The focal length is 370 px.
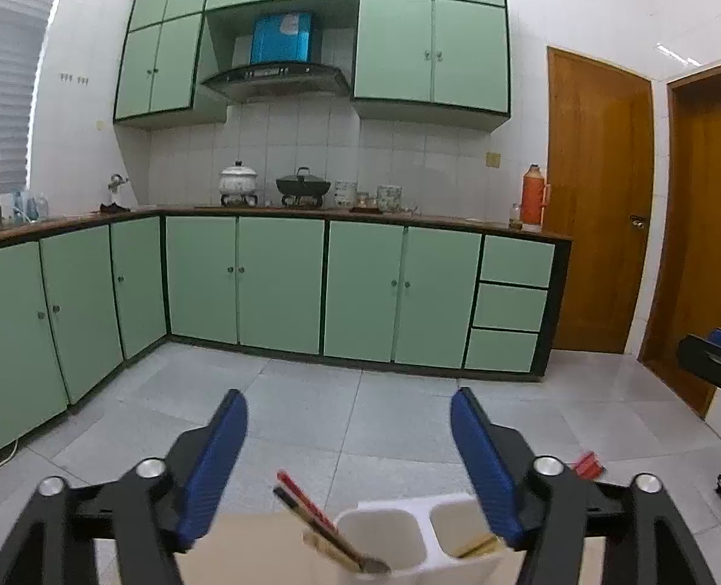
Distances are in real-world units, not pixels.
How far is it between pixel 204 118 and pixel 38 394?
1.87 meters

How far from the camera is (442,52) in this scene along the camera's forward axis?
152.5 cm

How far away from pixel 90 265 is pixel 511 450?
169.3cm

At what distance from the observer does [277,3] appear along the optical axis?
1.56 metres

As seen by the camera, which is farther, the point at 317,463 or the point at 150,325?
the point at 150,325

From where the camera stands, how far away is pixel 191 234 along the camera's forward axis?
181.9 centimetres

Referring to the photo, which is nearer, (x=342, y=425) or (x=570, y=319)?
(x=342, y=425)

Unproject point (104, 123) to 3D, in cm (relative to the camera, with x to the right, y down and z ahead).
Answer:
(-159.3, -106.7, 172.8)

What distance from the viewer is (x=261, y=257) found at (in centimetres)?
180.6

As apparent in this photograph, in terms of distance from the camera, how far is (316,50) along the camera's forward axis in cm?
188.7

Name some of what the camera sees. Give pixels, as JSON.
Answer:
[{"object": "white two-compartment utensil holder", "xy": [409, 568]}]

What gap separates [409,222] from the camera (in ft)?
5.50

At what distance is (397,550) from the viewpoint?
26.4 cm

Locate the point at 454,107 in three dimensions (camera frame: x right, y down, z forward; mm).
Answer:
(464, -904, 1612)

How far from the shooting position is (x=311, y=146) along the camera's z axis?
84.87 inches

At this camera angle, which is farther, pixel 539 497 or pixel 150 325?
pixel 150 325

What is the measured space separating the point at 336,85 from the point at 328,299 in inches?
46.22

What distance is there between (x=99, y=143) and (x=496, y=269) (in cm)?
239.7
